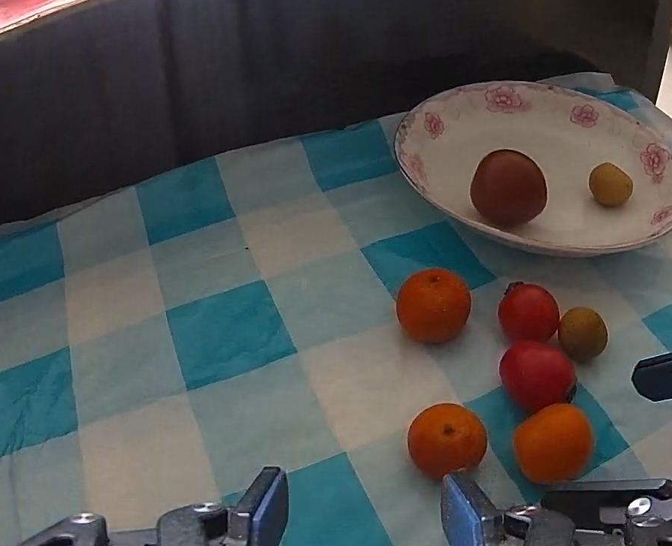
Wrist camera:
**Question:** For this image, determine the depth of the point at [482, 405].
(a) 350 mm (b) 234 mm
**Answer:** b

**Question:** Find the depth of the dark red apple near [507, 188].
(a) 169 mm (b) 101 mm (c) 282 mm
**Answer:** c

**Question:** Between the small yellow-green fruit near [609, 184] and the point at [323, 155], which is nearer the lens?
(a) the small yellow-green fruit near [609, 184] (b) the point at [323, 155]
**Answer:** a

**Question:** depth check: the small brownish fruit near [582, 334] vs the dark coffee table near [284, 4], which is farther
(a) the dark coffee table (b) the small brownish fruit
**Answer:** a

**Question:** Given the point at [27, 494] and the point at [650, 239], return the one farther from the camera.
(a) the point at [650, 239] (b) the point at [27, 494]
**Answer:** a

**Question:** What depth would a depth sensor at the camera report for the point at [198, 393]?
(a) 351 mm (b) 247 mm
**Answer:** b

